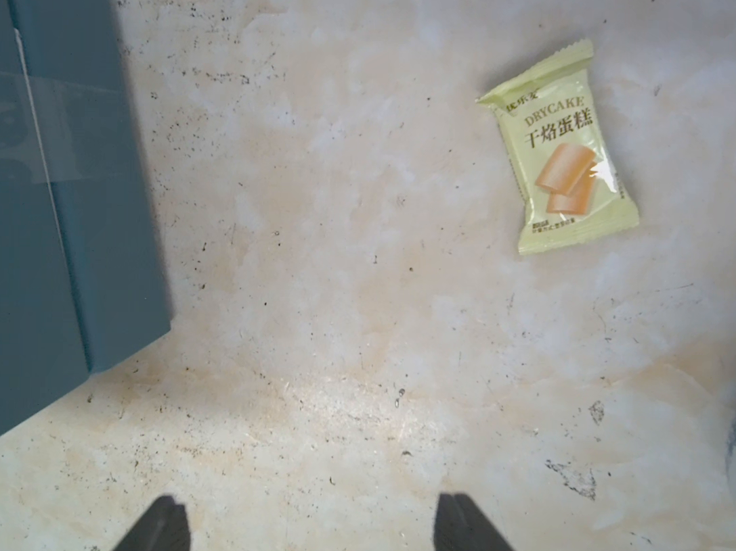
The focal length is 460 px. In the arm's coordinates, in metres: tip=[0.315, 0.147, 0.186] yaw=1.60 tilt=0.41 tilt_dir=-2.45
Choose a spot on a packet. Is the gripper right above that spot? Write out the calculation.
Packet: pixel (582, 207)
Going straight down, the gripper lands at: (402, 290)
Error right in the picture ≈ 0.084 m
Error up in the picture ≈ 0.049 m
Picture right, in the arm's axes = (cos(yaw), sin(yaw)) = (cos(1.60), sin(1.60)) = (-0.029, 1.000)
Picture up, in the arm's axes = (-sin(yaw), cos(yaw)) = (-1.000, -0.029)
Move = error right · picture right + error up · picture up = 0.084 · (-0.029, 1.000) + 0.049 · (-1.000, -0.029) = (-0.051, 0.083) m
New position = tip + move = (0.315, 0.147) + (-0.051, 0.083) = (0.264, 0.230) m
Distance to move = √((-0.051)² + 0.083²) = 0.097 m
Lined up (within 0.02 m)? 0.097 ≥ 0.02, so no
